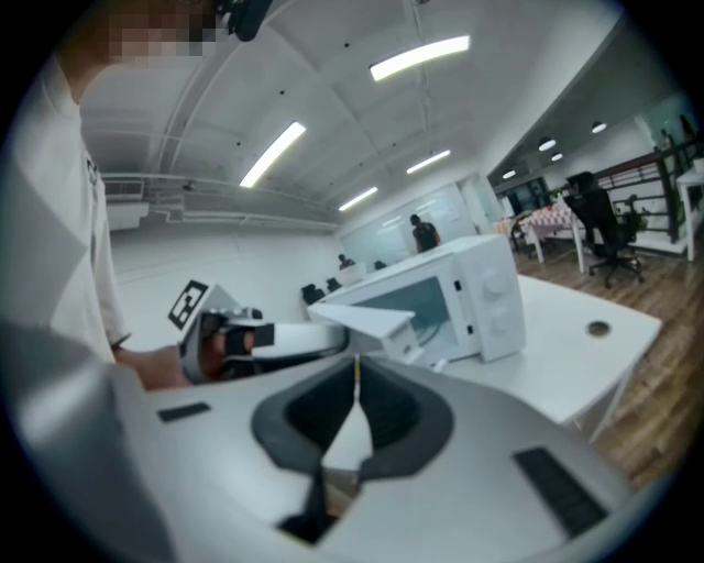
Question: So which is further, the spot at pixel (311, 134) or the spot at pixel (407, 277)?
Answer: The spot at pixel (311, 134).

Question: How far is the spot at pixel (470, 345) from me, looking through this camera in m?
Answer: Approximately 0.30 m.

Question: Which has the larger depth value, the spot at pixel (392, 174) or the spot at pixel (332, 283)?
Answer: The spot at pixel (392, 174).

Question: Please compute the straight-line distance between the spot at pixel (392, 174) and the spot at pixel (407, 277). I need it in m.
Answer: Approximately 5.53 m.

Question: How far is the spot at pixel (373, 134) from me, looking through this camera in m?
Answer: Approximately 3.07 m.

